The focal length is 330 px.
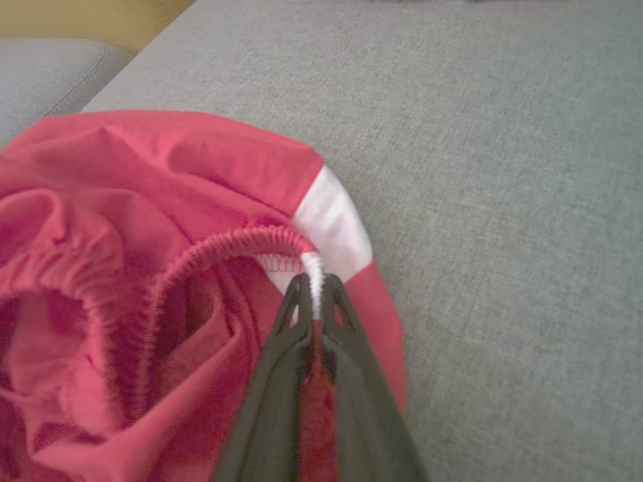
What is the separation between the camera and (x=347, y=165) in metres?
0.161

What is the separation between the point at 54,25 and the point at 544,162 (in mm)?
735

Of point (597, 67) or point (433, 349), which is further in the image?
point (597, 67)

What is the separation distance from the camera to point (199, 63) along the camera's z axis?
0.250 m

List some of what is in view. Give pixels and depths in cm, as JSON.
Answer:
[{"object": "garment", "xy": [88, 233], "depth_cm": 8.9}]

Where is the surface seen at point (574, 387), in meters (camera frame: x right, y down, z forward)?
(0.084, 0.049, 0.105)

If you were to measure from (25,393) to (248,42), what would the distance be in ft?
0.830

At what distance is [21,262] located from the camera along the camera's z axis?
8.1 centimetres

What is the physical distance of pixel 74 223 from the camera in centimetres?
8.9

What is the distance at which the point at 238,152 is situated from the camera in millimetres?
116

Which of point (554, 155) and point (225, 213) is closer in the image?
point (225, 213)

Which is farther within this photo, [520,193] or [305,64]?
[305,64]

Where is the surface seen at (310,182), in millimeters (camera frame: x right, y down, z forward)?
(-4, -21, 119)

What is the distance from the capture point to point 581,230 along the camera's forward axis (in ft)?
0.427

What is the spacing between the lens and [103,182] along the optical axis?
0.113m

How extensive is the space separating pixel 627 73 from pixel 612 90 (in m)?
0.018

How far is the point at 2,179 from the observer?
0.290 ft
